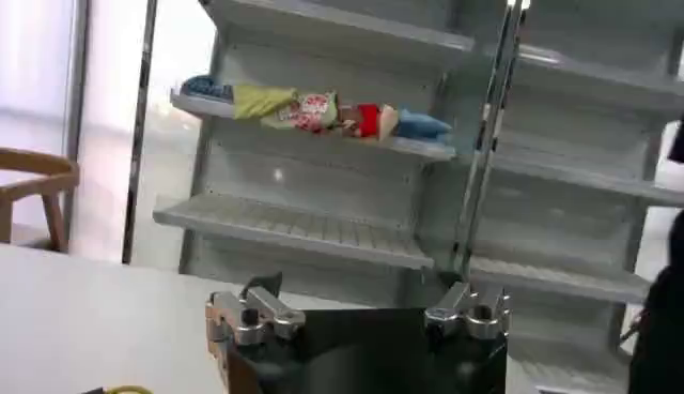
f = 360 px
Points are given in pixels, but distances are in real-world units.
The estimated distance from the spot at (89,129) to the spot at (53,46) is 0.38 m.
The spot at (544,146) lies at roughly 1.46 m from the camera.
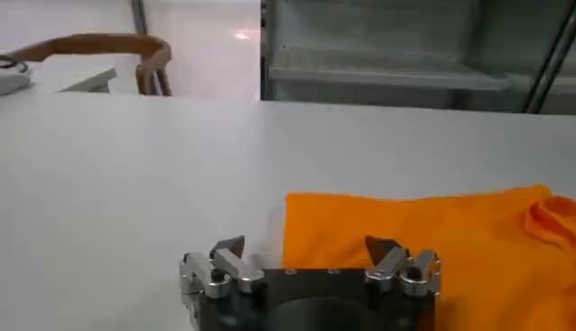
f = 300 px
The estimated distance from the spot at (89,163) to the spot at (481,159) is 0.50 m.
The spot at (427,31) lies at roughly 1.34 m from the camera.
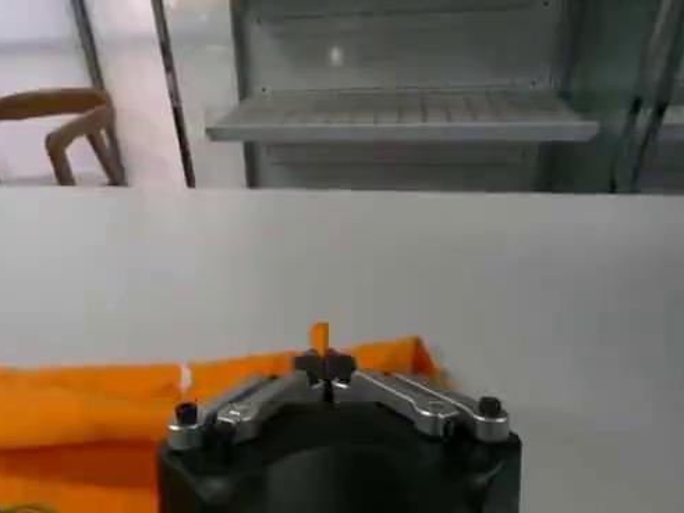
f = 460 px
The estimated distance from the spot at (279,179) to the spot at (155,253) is 1.13 m.
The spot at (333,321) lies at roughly 0.34 m from the camera.
